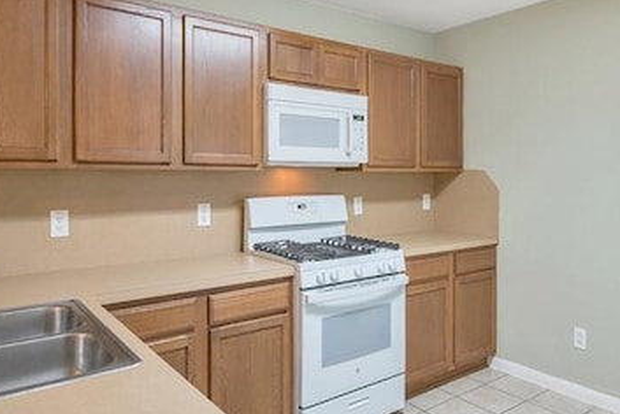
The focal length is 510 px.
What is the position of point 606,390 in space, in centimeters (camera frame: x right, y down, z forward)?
(171, 105, 289)

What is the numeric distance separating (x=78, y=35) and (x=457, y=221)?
273cm

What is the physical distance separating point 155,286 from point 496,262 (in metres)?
2.31

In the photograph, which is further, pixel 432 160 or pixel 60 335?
pixel 432 160

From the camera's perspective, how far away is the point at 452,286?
10.5 ft

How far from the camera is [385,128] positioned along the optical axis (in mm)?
3194

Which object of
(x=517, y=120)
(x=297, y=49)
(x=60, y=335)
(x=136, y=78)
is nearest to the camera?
(x=60, y=335)

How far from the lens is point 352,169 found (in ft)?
10.3

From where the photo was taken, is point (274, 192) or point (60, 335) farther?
point (274, 192)

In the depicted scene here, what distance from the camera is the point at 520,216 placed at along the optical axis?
329cm

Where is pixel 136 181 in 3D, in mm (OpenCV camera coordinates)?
(-863, -135, 2613)

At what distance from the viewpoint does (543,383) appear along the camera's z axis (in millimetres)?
3200

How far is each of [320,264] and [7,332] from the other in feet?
4.18

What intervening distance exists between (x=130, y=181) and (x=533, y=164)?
7.91 feet

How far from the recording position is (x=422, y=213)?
3866 mm

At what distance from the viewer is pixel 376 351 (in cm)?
273

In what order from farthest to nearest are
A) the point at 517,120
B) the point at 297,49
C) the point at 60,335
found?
the point at 517,120, the point at 297,49, the point at 60,335

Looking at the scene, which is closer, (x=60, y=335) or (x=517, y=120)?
(x=60, y=335)

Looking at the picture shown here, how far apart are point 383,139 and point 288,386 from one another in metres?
1.57

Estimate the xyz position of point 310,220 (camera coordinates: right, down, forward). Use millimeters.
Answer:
(9, 72, 3105)

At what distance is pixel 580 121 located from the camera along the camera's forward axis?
9.61 ft

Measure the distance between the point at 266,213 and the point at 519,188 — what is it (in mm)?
1673

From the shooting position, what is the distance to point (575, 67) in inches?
115
